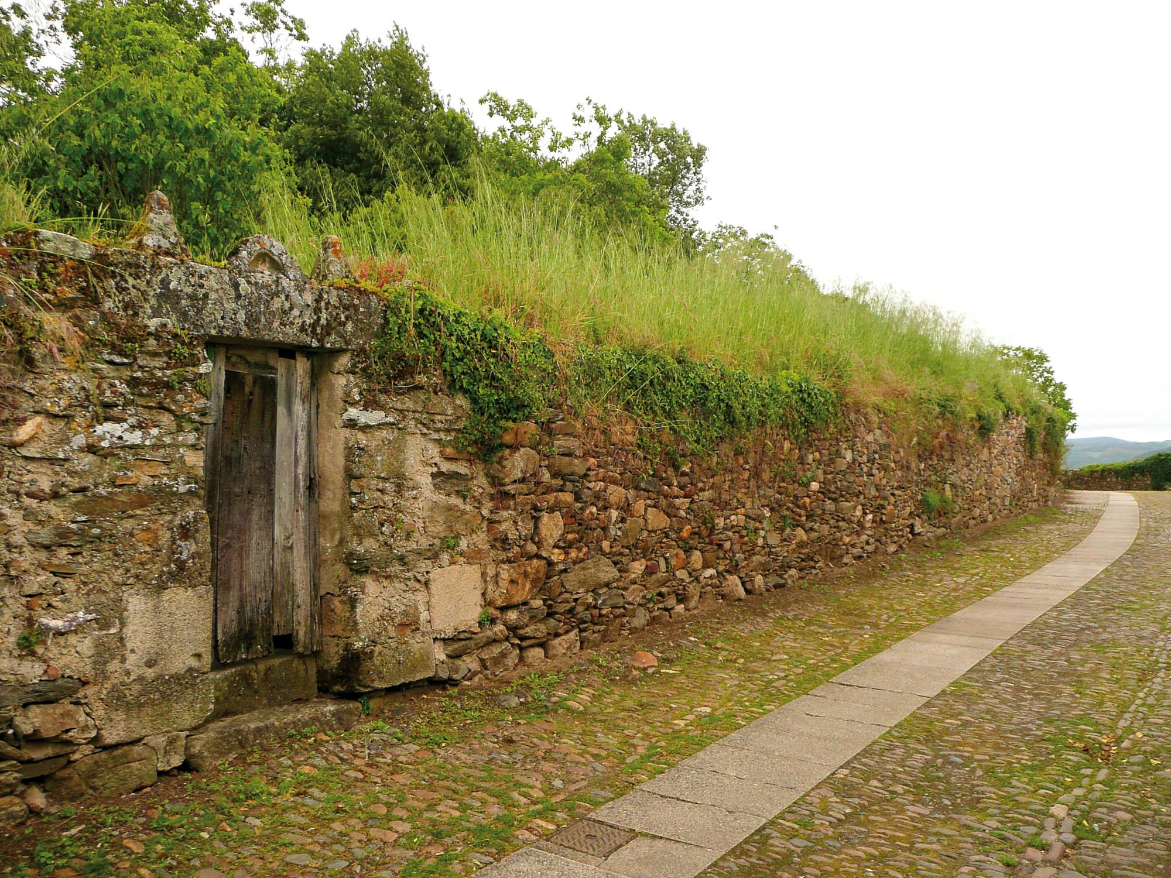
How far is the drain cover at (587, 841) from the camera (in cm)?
376.4
